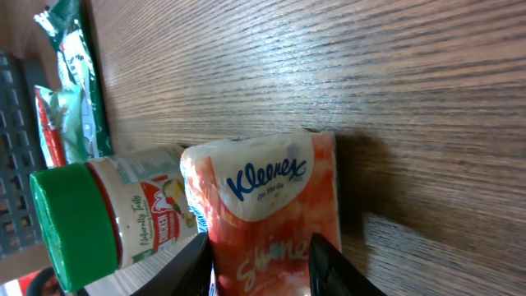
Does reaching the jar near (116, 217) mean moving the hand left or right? left
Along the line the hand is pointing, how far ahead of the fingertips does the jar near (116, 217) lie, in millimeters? 34 mm
